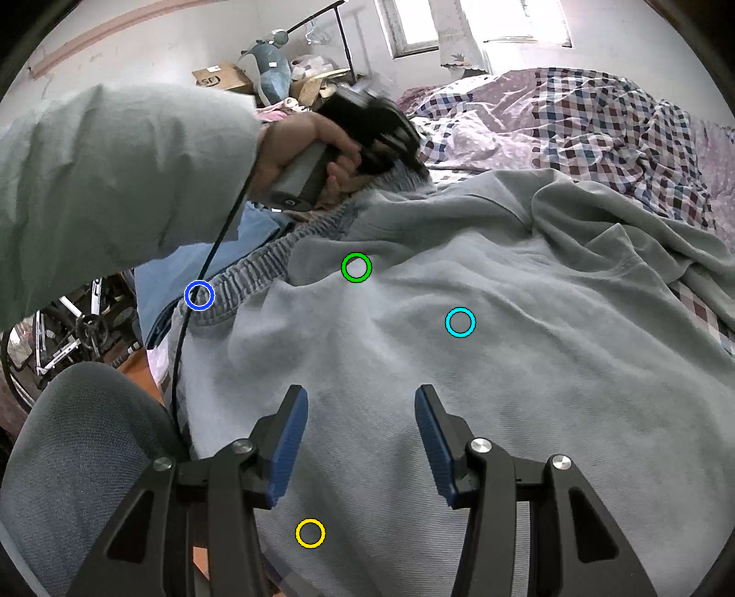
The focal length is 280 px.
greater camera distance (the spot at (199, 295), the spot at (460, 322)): The spot at (199, 295)
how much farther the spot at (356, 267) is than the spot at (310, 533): 4.7 inches
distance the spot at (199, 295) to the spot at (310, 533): 8.7 inches
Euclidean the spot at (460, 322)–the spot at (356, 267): 3.9 inches
